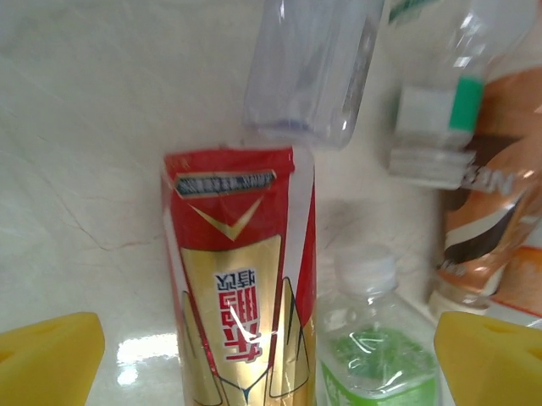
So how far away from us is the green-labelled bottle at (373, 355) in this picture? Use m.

0.177 meters.

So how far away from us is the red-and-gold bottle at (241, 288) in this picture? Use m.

0.123 meters.

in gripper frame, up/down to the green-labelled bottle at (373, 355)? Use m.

0.079 meters down.

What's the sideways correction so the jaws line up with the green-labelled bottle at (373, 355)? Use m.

0.057 meters to the right.

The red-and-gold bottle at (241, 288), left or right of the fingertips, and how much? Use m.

0.010 meters to the left.

